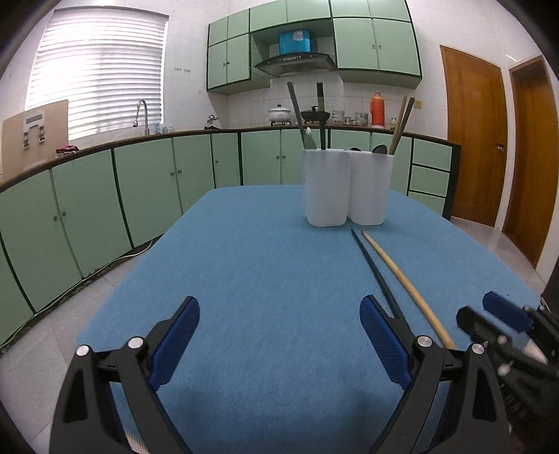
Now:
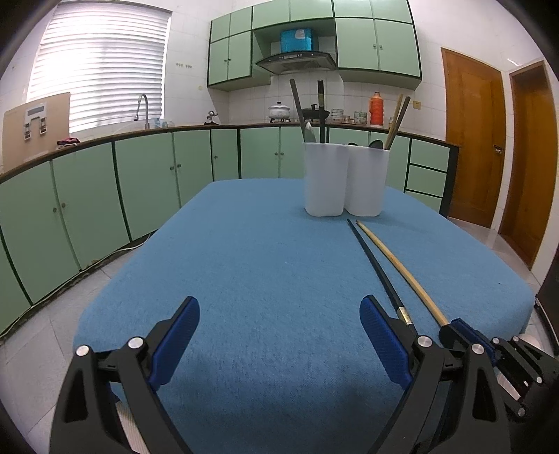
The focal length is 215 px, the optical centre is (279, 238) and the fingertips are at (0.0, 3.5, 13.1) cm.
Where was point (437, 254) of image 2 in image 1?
[442, 263]
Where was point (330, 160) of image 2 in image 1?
[331, 167]
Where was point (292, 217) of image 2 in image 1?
[294, 227]
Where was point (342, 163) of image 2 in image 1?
[344, 170]
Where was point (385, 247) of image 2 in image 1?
[389, 259]
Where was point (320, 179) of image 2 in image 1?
[322, 187]
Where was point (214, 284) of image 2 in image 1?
[214, 290]
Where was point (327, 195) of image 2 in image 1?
[329, 204]
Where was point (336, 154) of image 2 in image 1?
[338, 161]
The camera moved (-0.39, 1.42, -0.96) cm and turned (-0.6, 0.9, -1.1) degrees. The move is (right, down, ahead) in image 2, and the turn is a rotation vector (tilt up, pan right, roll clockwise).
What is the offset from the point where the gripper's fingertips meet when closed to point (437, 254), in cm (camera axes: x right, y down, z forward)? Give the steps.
Match in image 1: (442, 263)
Lens distortion: too large to triangulate
Depth ≈ 24.4 cm
Right of the camera ≈ 22.3 cm
Down from the camera ≈ 2.2 cm
Offset = (right, down, depth) − fingertips = (22.3, 2.2, 24.4) − (0.0, 3.5, 13.1) = (22.3, -1.3, 11.3) cm
Between the fingers? no
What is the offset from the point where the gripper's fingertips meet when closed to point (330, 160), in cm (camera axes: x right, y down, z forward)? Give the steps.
Match in image 1: (331, 167)
Lens distortion: small
Without the rotation = (331, 167) rotated by (0.6, -0.9, 1.1) degrees = (329, 166)
Parallax in y = 166 − 160 = 6 px, too small to triangulate
Depth ≈ 31.1 cm
Right of the camera ≈ 7.9 cm
Down from the camera ≈ -12.1 cm
Offset = (right, down, depth) − fingertips = (7.9, -12.1, 31.1) − (0.0, 3.5, 13.1) = (7.9, -15.6, 18.0) cm
Between the fingers? no
